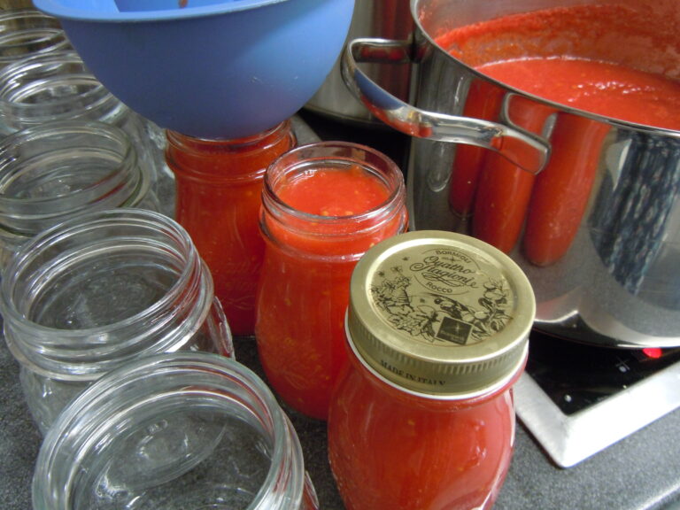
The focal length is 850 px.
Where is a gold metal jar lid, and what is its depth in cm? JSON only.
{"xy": [441, 313], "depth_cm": 33.6}
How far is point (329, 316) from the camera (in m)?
0.403
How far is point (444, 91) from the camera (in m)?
0.422
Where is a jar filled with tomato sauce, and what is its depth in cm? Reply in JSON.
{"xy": [319, 261], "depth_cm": 39.1}
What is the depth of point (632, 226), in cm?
39.7
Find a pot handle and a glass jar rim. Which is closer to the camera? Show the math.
Pot handle: pixel (432, 121), depth: about 39.0 cm
Glass jar rim: pixel (335, 158), depth: about 43.0 cm
Compare the depths: 39.0 < 43.0
Closer: pot handle
